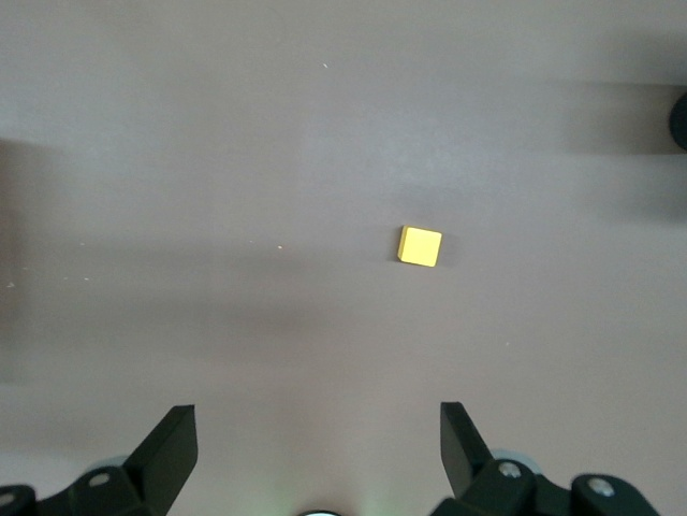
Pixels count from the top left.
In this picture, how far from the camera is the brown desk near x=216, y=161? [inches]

About 24.7 in from the camera.

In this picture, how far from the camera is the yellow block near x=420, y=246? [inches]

About 23.7 in from the camera.

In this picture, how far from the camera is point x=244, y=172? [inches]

About 24.7 in from the camera.

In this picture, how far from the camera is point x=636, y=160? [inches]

About 24.2 in from the camera.

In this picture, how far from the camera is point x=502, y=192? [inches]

About 24.7 in from the camera.

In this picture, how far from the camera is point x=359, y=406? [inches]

About 26.9 in from the camera.

